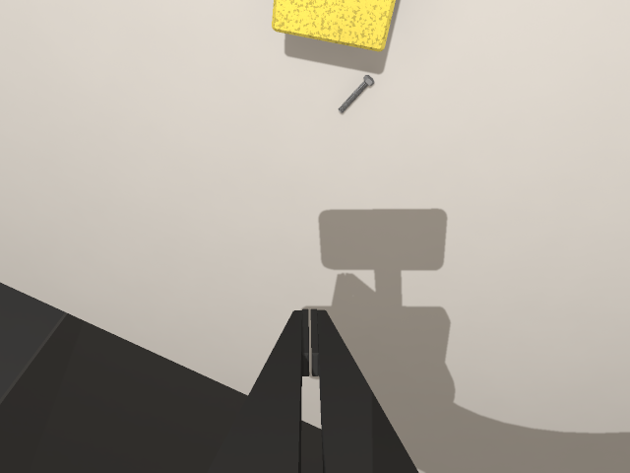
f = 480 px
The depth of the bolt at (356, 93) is 0.288 meters.
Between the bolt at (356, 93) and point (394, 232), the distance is 0.111 meters.
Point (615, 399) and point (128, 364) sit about 2.071 meters from each other.
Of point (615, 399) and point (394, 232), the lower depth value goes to point (394, 232).
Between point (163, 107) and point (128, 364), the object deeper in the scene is point (128, 364).
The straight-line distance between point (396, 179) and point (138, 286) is 0.255 meters.
